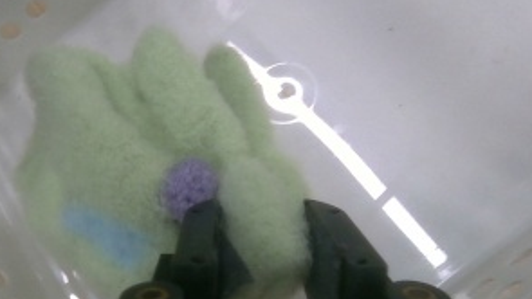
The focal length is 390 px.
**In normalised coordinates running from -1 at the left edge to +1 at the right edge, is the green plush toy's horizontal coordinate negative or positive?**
Negative.

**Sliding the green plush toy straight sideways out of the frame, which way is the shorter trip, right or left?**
Left.

